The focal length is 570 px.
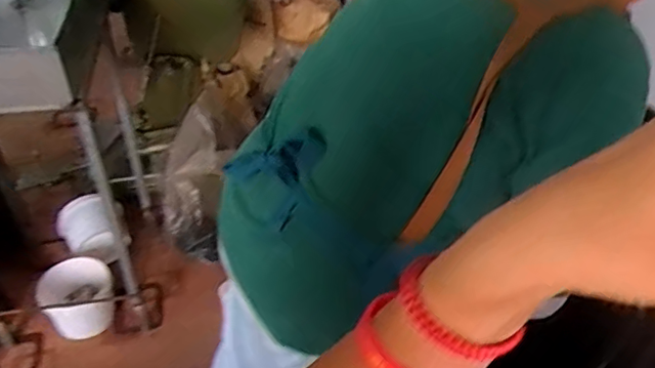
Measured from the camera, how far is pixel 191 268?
1.766 metres

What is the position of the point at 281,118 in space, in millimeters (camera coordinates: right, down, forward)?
(-54, -78, 678)

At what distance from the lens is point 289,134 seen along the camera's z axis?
674mm

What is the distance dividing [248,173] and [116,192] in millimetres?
1411

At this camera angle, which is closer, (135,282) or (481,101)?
(481,101)

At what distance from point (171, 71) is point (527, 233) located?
1.753 m

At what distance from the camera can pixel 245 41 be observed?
6.046 ft

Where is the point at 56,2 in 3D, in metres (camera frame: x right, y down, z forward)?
(-0.569, -0.381, 1.201)

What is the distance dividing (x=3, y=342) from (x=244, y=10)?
1239mm

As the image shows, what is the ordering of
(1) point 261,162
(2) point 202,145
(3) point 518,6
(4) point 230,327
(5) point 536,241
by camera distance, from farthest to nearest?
1. (2) point 202,145
2. (4) point 230,327
3. (1) point 261,162
4. (3) point 518,6
5. (5) point 536,241

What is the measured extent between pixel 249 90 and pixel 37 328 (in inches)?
41.08

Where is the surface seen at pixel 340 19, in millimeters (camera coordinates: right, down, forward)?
(15, -190, 662)

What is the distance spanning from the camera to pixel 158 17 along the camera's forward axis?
1.548 metres

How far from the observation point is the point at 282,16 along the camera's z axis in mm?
1904

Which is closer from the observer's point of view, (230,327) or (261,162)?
(261,162)

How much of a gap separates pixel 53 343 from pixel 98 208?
16.97 inches

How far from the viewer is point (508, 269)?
19.5 centimetres

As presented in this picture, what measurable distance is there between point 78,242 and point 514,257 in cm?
177.2

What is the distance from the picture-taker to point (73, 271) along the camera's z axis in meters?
1.666

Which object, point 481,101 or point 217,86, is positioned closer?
point 481,101

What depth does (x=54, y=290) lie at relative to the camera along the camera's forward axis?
5.547ft

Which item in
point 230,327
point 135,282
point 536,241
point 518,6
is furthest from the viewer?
point 135,282

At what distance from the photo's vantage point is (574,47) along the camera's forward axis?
513 millimetres
